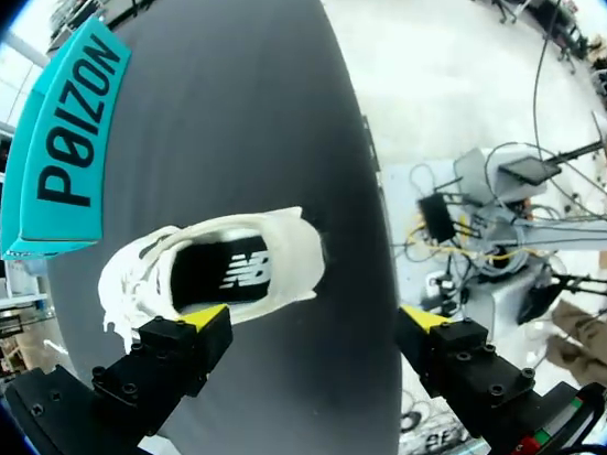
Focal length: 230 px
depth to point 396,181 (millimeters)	885
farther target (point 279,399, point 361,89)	point 361,89
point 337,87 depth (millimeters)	240
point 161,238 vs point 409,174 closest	point 161,238
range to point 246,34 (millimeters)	255
